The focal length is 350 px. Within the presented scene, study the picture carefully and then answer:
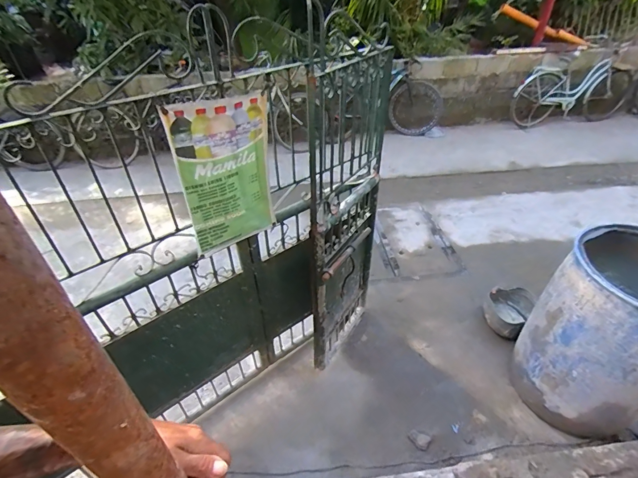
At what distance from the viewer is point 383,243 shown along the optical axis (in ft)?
8.367

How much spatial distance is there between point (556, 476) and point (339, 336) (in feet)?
3.494

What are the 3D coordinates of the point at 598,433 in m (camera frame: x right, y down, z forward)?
(1.197, 0.836, 1.499)

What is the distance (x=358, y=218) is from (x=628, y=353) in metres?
1.116

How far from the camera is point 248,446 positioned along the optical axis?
1.596 metres

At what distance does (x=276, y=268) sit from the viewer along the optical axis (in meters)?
1.527

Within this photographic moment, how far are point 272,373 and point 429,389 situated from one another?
80.9 cm

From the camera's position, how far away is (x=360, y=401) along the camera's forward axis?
1750mm

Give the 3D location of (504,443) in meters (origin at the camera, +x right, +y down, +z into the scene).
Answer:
(0.834, 0.918, 1.568)

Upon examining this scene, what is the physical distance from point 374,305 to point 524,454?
38.73 inches

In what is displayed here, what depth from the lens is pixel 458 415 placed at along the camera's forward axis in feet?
5.460

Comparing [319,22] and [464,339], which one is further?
[464,339]

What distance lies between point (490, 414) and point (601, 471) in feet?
1.381

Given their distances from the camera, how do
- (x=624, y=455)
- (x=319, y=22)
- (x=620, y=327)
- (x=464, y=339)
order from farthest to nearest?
1. (x=464, y=339)
2. (x=624, y=455)
3. (x=620, y=327)
4. (x=319, y=22)

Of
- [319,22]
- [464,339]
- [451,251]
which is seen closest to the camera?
[319,22]

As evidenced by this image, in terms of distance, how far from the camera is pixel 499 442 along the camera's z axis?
157.0cm

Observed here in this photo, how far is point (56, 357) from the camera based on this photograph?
17.3cm

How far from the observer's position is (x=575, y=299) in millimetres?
1338

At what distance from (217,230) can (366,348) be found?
117.2cm

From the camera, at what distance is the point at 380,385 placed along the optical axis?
181.4 cm

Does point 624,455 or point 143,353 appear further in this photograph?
point 624,455

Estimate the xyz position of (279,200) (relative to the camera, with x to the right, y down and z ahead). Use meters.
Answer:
(-0.156, -0.149, 1.369)

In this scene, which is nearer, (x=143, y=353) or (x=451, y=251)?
(x=143, y=353)
